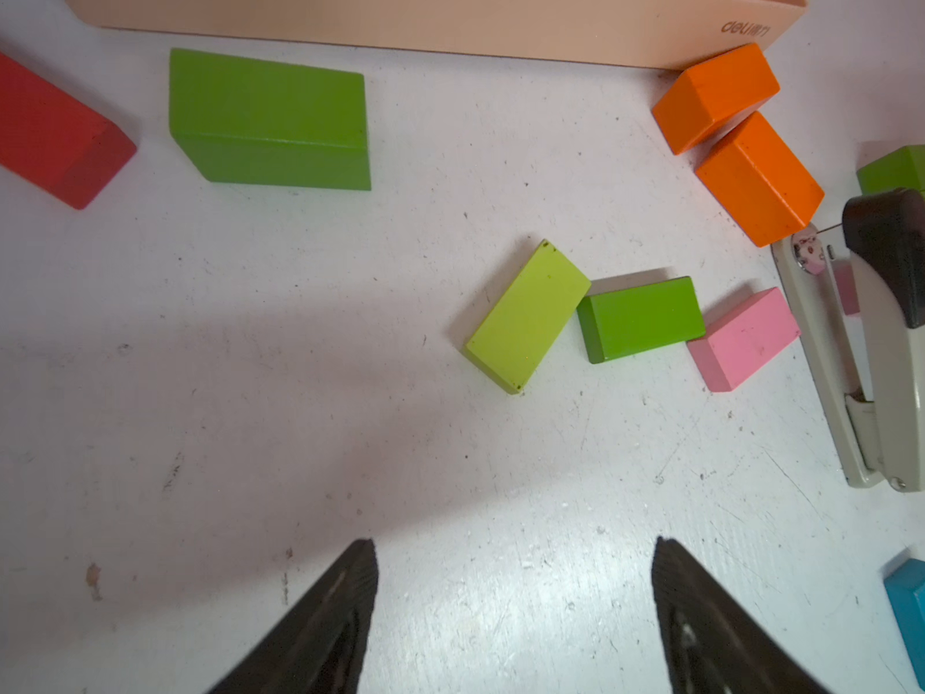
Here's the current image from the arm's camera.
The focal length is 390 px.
For alignment with the green block near (268, 122), is a left correction of the hand required? True or false?
true

i need the depth for the orange block near (731, 83)
Use inches.
8.0

For alignment with the orange block near (731, 83), how much vertical motion in the tool frame does the gripper need in inches? Use signs: + is down.
-4.3

Which ways, and how much each, should the gripper shift so its fingertips land on the pink block near (754, 331) in inches? Positive means right and down and forward.
(+4.9, -0.1, +4.7)

Can you confirm the orange block near (731, 83) lies to the right of the end effector? True or false?
true

to get to the blue block near (921, 598), which way does the gripper go and how far on each axis
Use inches. Count right and down and forward as positive.
(+8.7, +4.8, +2.6)

In the approach direction, what's the distance between the fingertips and the green block near (268, 122) in inches?
3.5

